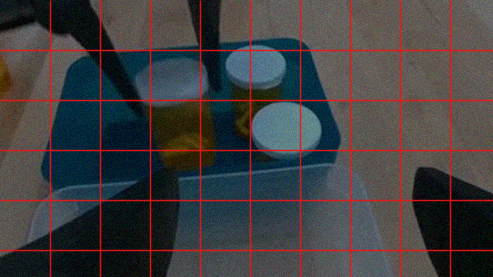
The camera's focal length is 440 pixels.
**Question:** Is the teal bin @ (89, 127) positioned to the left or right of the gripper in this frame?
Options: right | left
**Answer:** left

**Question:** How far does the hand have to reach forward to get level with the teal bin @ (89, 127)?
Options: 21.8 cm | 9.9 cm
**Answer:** 21.8 cm

